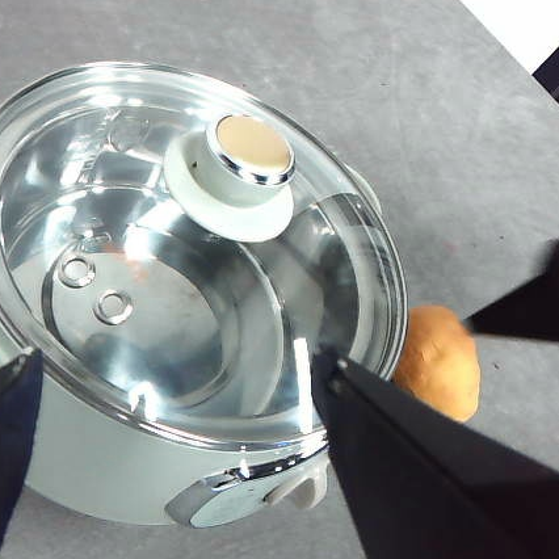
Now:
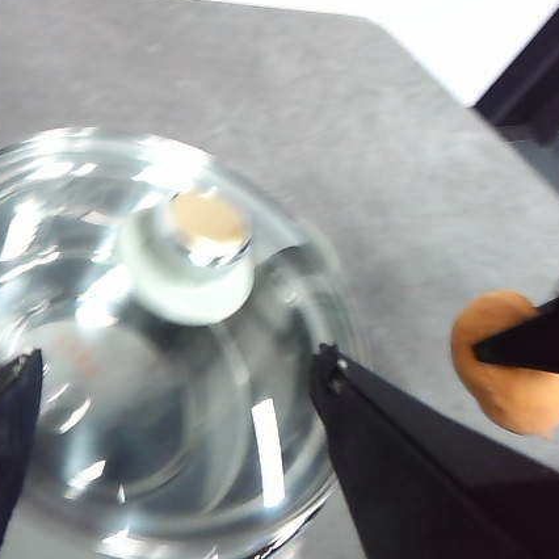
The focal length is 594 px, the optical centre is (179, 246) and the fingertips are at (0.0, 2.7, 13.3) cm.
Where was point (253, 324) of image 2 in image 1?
[293, 260]
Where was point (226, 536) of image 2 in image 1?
[259, 438]
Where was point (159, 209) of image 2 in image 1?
[206, 132]
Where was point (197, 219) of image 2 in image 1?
[242, 145]
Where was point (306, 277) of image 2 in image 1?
[348, 218]
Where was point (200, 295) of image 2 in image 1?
[243, 216]
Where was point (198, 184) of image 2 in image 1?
[244, 115]
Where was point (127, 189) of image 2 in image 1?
[173, 124]
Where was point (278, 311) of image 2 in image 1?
[319, 248]
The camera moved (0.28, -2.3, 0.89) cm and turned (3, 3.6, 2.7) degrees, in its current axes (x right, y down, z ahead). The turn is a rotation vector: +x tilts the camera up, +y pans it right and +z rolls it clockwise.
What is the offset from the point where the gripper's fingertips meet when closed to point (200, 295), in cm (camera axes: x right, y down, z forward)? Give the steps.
In image 1: (243, 216)
Lens distortion: small
Without the rotation = (243, 216) rotated by (-3, -3.6, -2.7) degrees = (205, 245)
Shift in y = 245 - 295 = -50 px
Pixels from centre = 245 - 246 = -1 px
Depth = (focal length * move down - pixels from centre * move ahead) / shift = (594 * (-2.3) - (-1) * 0.89) / (-50) = (-1366.2 - (-0.89)) / (-50) = -1365.31 / (-50) = 27.3 cm
Right of the camera = (x - centre x) * depth / focal length = (200 - 179) * 27.3 / 594 = 1.0 cm
Down from the camera = (y - centre y) * depth / focal length = (295 - 246) * 27.3 / 594 = 2.3 cm
Offset = (right, down, depth) - fingertips = (1.0, 2.3, 27.3) - (0.0, 2.7, 13.3) = (1.0, -0.4, 14.0) cm
Between the fingers? no
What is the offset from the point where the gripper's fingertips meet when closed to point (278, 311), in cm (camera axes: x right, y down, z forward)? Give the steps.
In image 1: (319, 248)
Lens distortion: small
Without the rotation = (319, 248) rotated by (-3, -3.6, -2.7) degrees = (281, 273)
Shift in y = 273 - 311 = -38 px
Pixels from centre = 273 - 246 = 27 px
Depth = (focal length * move down - pixels from centre * move ahead) / shift = (594 * (-2.3) - 27 * 0.89) / (-38) = (-1366.2 - 24.03) / (-38) = -1390.23 / (-38) = 36.6 cm
Right of the camera = (x - centre x) * depth / focal length = (278 - 179) * 36.6 / 594 = 6.1 cm
Down from the camera = (y - centre y) * depth / focal length = (311 - 246) * 36.6 / 594 = 4.0 cm
Offset = (right, down, depth) - fingertips = (6.1, 4.0, 36.6) - (0.0, 2.7, 13.3) = (6.1, 1.3, 23.3) cm
Between the fingers? no
